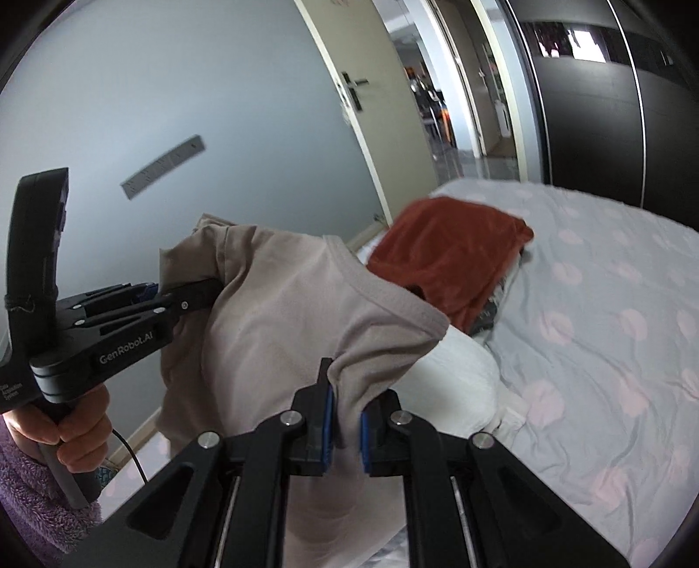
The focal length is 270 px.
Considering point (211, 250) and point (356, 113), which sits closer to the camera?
point (211, 250)

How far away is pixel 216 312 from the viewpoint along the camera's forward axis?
0.162 meters

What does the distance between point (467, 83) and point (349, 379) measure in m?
3.310

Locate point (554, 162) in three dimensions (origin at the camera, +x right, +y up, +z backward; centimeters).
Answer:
(133.2, 84.2, -116.9)

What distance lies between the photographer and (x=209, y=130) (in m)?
0.980

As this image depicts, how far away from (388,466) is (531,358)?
381 mm

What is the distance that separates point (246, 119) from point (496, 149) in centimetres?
290.2

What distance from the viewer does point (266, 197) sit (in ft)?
4.177

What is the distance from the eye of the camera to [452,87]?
2.090 meters

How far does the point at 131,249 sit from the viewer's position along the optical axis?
914mm

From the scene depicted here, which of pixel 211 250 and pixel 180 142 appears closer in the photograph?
pixel 211 250

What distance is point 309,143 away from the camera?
51.61 inches

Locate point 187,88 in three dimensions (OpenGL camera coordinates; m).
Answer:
(-0.753, 0.976, -0.824)

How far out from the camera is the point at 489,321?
1.208 feet

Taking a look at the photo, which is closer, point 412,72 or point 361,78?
point 361,78

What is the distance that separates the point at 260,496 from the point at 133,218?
1304mm

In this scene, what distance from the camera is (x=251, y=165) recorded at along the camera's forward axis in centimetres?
117.2

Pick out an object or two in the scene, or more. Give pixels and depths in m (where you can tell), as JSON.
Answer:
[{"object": "rust-red folded garment", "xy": [450, 254], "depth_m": 0.375}, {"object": "bed", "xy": [612, 350]}]
